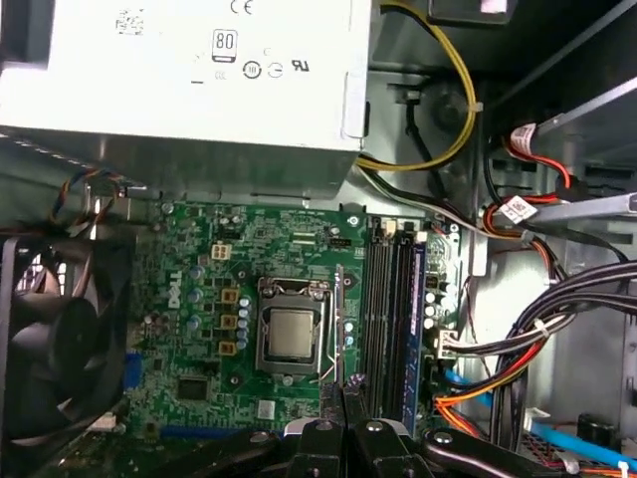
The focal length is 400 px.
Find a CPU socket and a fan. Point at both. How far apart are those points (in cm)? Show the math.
CPU socket: pixel (291, 332), depth: about 27.5 cm
Fan: pixel (50, 340), depth: about 16.5 cm
Offset in the image plane: about 9.7 cm
Depth offset = 27.5 - 16.5 = 11.0 cm
Total distance = sqrt(offset in the image plane^2 + depth offset^2) = sqrt(9.7^2 + 11.0^2) = 14.7 cm
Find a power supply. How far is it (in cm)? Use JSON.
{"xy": [180, 70], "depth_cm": 13.9}
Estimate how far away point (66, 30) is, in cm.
13.8
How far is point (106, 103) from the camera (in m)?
0.138
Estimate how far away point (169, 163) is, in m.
0.188
